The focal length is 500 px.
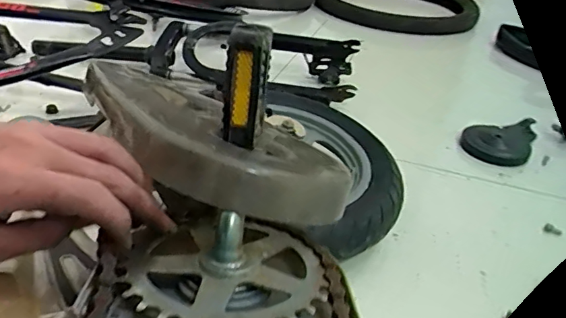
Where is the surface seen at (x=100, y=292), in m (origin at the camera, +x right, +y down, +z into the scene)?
(-0.085, 0.062, 0.233)

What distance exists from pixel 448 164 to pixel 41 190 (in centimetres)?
65.7

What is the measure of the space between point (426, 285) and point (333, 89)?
1.381 feet

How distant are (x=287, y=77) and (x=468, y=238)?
1.741ft

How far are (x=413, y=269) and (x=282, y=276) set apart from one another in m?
0.33

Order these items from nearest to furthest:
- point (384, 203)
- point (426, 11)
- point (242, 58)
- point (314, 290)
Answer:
1. point (314, 290)
2. point (242, 58)
3. point (384, 203)
4. point (426, 11)

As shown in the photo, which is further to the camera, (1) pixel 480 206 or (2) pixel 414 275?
(1) pixel 480 206

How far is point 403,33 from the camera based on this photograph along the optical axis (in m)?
1.38

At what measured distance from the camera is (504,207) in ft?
2.22

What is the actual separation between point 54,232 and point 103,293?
0.206ft

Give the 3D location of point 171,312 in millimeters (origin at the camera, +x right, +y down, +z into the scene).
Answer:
(-51, 70, 228)

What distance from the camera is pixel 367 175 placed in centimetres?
58.3

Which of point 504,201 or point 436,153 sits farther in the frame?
point 436,153

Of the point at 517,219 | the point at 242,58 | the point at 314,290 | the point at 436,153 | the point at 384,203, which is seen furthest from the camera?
the point at 436,153

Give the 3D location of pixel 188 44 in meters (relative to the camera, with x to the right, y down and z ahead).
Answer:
(-0.170, -0.206, 0.896)

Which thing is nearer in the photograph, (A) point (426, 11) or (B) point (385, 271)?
(B) point (385, 271)

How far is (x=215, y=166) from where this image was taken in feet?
0.86

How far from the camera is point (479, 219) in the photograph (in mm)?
646

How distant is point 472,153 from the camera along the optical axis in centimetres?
81.0

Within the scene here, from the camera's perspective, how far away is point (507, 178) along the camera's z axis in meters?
0.75

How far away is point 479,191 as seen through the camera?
0.72 m

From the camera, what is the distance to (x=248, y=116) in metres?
0.30

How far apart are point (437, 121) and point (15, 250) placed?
2.798 ft
